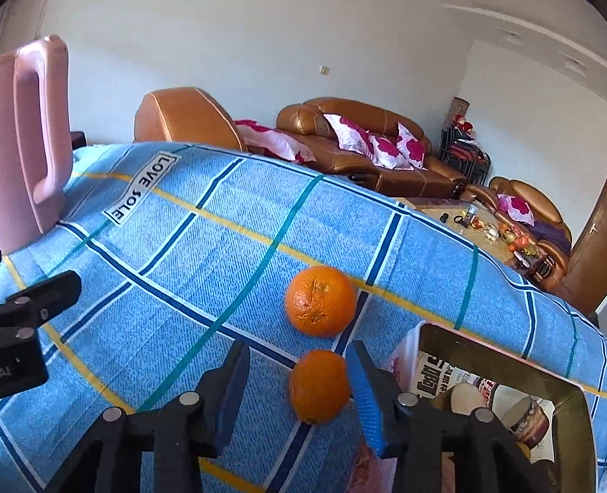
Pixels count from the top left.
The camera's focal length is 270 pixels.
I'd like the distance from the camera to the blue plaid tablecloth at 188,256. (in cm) approx. 19.9 centimetres
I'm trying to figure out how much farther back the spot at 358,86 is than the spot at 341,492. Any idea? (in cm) approx. 238.4 centimetres
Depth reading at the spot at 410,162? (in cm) approx. 255.1 centimetres
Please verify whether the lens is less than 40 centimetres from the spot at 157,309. yep
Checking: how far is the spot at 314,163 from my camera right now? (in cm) approx. 162.4 centimetres
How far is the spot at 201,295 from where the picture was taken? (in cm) approx. 17.9 centimetres
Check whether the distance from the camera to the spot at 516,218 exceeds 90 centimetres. yep
